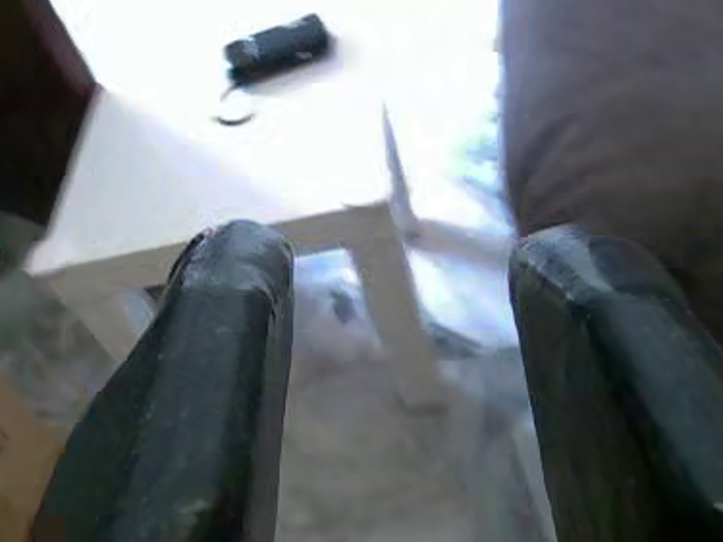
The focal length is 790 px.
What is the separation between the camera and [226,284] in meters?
0.076

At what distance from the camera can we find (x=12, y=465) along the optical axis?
851 millimetres

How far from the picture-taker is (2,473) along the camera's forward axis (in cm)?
83.8

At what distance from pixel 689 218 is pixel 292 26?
0.617 metres

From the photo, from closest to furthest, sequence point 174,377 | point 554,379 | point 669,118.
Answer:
point 174,377 < point 554,379 < point 669,118

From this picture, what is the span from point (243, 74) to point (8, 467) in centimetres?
49.3

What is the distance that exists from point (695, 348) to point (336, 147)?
67.4 cm

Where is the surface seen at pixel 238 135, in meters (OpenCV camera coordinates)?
(-0.126, -0.137, 0.780)

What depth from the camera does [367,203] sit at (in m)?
0.669

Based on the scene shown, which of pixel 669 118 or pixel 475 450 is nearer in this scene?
pixel 669 118

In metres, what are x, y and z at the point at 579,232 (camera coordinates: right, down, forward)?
(0.026, -0.005, 0.094)

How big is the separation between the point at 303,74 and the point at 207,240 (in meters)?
0.759

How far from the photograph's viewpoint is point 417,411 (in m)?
0.921

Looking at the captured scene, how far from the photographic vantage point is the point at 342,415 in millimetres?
939

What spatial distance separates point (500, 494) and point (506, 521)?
28 mm

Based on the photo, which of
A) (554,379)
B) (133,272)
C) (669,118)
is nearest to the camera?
(554,379)

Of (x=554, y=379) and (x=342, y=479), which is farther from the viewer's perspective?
(x=342, y=479)

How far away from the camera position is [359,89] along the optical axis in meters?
0.782

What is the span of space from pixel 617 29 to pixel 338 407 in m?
0.654

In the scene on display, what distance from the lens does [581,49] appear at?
379mm

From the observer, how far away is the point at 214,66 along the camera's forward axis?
87.2cm

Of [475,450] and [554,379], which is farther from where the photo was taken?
[475,450]

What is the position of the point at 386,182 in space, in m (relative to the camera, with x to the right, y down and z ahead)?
(0.021, -0.078, 0.680)
